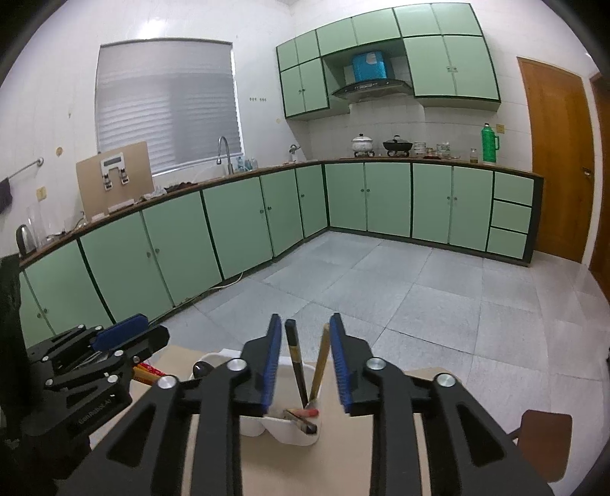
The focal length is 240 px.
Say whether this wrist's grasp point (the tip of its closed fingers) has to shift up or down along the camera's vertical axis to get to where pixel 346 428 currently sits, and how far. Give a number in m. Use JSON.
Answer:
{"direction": "down", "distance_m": 0.193}

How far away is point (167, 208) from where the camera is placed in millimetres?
1213

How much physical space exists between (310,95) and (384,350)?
244.8 centimetres

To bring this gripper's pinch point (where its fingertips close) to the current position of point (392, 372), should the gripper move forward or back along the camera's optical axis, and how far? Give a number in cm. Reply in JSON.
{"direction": "back", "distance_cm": 5.6}

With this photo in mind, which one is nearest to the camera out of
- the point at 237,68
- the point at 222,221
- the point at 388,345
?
the point at 388,345

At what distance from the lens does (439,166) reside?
153.6 cm

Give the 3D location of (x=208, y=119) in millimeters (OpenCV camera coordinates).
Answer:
(-885, -1282, 1719)

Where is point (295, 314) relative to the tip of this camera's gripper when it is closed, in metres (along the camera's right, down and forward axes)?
(-0.057, 0.272, 1.167)

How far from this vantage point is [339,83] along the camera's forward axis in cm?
204.3

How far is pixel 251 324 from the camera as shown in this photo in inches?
49.16

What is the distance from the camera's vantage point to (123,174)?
42.27 inches

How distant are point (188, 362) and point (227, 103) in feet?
7.493

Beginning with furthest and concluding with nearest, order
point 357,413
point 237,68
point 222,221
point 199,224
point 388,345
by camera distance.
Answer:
1. point 237,68
2. point 222,221
3. point 199,224
4. point 388,345
5. point 357,413

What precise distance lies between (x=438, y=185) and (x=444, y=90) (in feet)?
2.758

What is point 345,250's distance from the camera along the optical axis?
2037 millimetres

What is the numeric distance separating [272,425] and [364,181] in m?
2.144

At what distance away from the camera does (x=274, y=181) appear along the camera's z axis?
5.910 feet

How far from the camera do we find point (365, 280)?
60.14 inches

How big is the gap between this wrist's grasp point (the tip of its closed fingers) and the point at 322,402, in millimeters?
245

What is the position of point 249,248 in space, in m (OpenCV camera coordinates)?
(-0.428, -0.085, 1.745)

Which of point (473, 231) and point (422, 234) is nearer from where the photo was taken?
point (473, 231)

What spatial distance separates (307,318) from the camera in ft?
4.112

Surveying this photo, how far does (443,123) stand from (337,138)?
4.229 feet

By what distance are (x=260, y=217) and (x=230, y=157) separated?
0.785 m

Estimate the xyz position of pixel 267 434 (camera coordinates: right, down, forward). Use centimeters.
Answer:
(-5.3, 24.3, 25.7)

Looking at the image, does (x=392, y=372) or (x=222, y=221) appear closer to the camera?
(x=392, y=372)

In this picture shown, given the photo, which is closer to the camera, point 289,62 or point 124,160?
point 124,160
